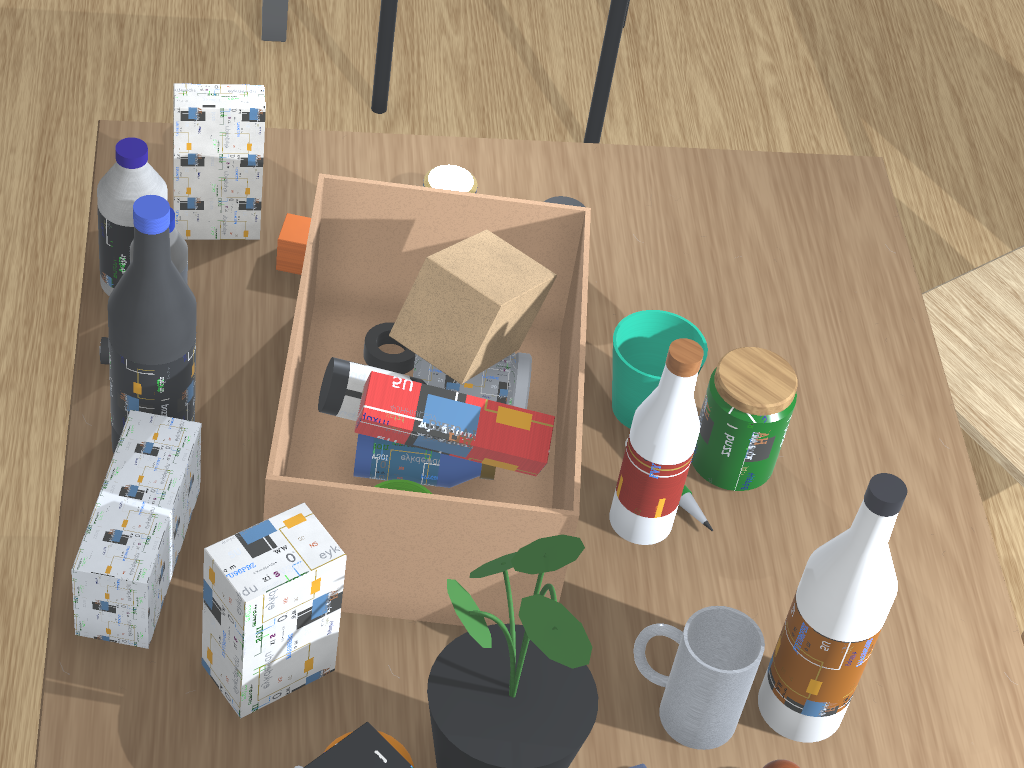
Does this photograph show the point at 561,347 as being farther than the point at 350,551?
Yes

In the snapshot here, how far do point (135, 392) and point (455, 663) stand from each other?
0.396 metres

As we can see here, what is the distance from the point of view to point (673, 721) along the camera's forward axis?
5.729 feet

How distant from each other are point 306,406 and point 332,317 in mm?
123

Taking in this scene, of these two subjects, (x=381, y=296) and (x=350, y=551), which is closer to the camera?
(x=350, y=551)

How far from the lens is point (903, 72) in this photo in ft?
12.721

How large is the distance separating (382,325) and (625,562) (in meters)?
0.349

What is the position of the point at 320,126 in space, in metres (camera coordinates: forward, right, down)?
(3.566, -0.334, -0.449)

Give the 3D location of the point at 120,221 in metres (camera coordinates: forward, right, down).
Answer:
(1.947, -0.373, -0.155)

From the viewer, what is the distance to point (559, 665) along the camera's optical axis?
1646 mm

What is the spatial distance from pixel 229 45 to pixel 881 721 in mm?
2253

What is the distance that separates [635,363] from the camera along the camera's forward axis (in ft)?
6.608

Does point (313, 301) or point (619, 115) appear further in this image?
point (619, 115)

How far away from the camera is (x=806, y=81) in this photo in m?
3.822

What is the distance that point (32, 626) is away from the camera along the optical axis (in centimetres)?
279.2

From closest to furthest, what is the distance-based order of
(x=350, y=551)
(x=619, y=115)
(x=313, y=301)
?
(x=350, y=551)
(x=313, y=301)
(x=619, y=115)

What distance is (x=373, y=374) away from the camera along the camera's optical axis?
1.802 m

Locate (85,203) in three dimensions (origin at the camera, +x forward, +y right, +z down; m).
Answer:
(3.364, -0.701, -0.297)

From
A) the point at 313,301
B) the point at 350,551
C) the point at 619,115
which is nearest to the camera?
the point at 350,551

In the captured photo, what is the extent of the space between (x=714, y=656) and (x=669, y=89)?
2.139 m

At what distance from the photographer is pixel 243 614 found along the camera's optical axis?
5.295 ft

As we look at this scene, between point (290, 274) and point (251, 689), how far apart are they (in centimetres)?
53.1

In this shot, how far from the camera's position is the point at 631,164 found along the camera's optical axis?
2263mm
